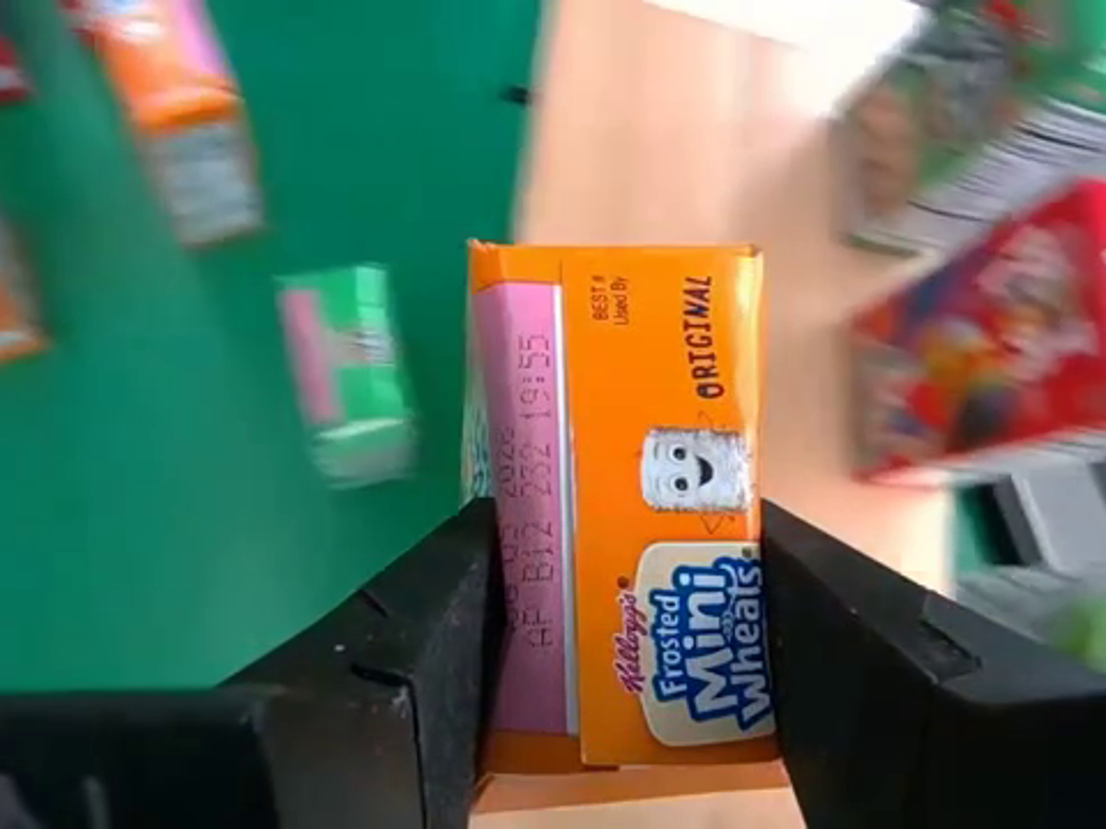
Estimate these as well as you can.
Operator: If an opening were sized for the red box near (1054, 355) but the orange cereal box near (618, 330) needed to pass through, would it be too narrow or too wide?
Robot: too wide
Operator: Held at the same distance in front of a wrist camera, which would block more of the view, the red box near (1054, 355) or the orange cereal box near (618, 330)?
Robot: the red box
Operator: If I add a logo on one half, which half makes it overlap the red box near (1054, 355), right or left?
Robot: right
